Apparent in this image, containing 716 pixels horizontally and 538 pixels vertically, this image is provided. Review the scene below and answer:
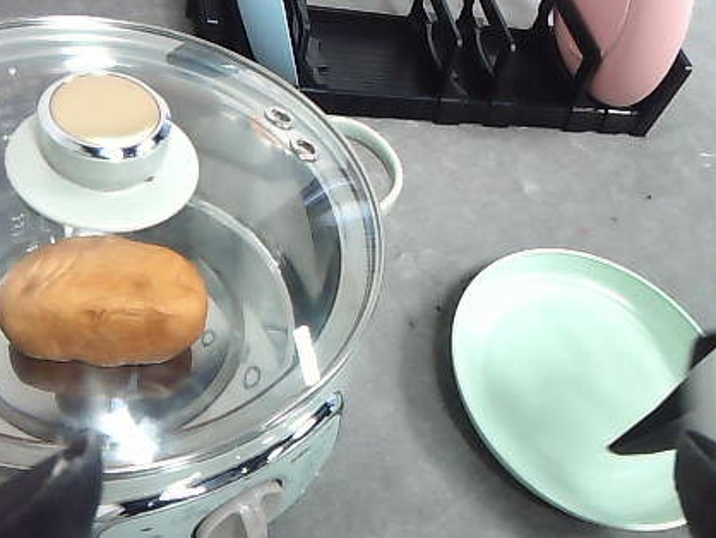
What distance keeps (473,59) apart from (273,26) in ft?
0.736

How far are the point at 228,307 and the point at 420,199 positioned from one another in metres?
0.200

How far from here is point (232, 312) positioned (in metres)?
0.452

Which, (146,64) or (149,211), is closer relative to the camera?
(149,211)

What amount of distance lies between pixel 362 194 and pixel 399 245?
175mm

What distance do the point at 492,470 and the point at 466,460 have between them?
0.017m

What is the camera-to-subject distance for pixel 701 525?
96mm

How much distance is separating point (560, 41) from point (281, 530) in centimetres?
49.6

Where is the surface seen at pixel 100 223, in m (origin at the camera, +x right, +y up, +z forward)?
(-0.097, 0.017, 0.299)

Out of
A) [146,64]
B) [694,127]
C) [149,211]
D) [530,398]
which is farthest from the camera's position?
[694,127]

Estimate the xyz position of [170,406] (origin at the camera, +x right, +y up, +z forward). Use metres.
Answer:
(-0.095, -0.070, 0.401)

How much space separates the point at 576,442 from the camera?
491 mm

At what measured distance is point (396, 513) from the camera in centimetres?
43.5

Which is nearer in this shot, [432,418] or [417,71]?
[432,418]

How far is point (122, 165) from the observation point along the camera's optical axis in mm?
292

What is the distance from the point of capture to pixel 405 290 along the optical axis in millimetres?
535

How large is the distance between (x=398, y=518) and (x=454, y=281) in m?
0.181

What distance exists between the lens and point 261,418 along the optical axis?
1.010 ft

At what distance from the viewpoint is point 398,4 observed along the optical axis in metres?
0.742

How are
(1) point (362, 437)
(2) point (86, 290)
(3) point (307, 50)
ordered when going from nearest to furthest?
1. (2) point (86, 290)
2. (1) point (362, 437)
3. (3) point (307, 50)

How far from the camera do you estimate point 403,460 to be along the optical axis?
0.456m

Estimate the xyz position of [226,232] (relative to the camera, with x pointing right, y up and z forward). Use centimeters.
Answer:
(-7.8, 2.2, 46.8)

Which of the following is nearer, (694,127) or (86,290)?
(86,290)
